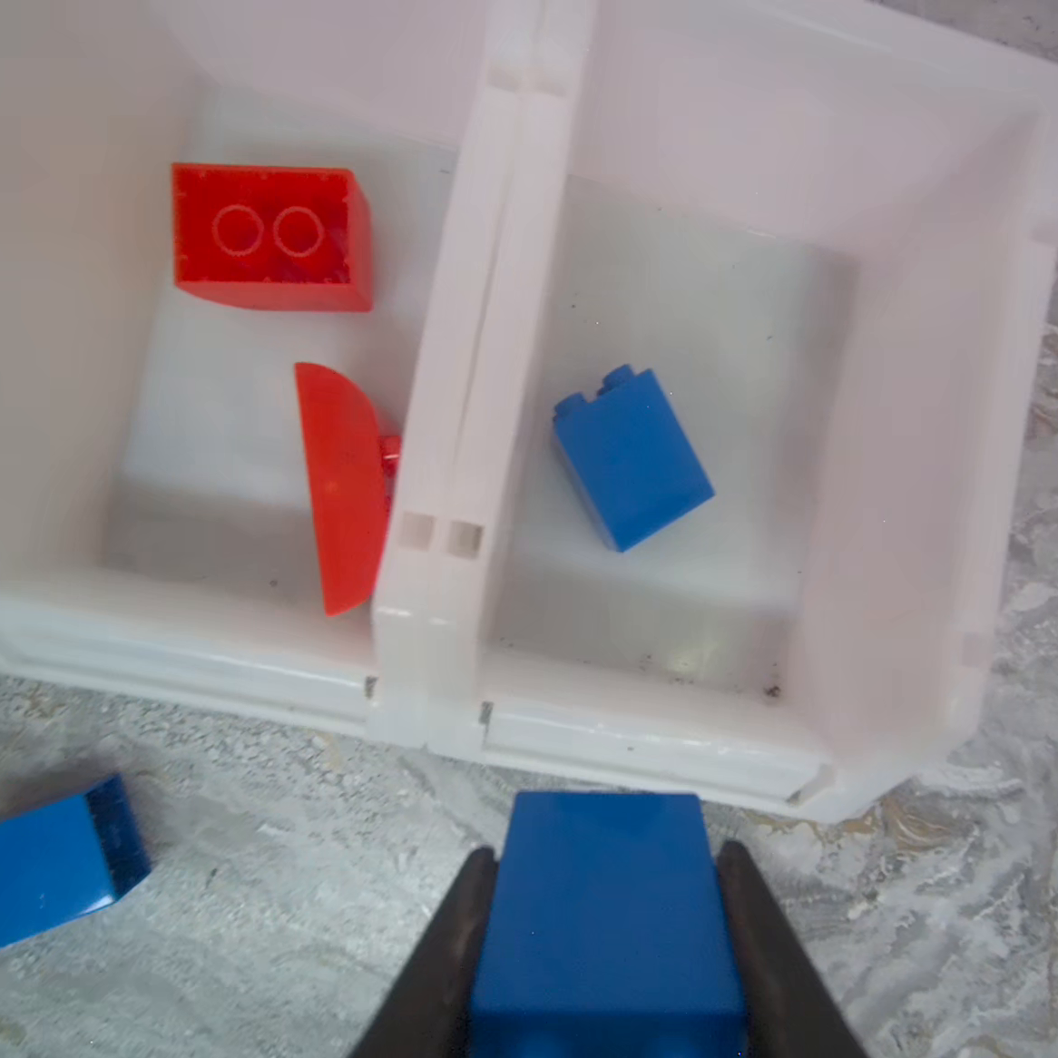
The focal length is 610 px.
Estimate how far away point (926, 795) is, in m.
0.21
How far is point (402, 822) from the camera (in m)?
0.20
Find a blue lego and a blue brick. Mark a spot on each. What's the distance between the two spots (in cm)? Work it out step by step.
Blue lego: at (634, 466), depth ~ 16.9 cm
Blue brick: at (53, 864), depth ~ 17.3 cm
Gap in the image plane ~ 19.5 cm
Depth gap = 17.3 - 16.9 = 0.4 cm
Distance = sqrt(gap in the image plane**2 + depth gap**2) = sqrt(19.5**2 + 0.4**2) = 19.5 cm
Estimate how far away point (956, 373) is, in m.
0.15
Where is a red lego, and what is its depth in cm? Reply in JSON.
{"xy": [271, 229], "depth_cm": 17.3}
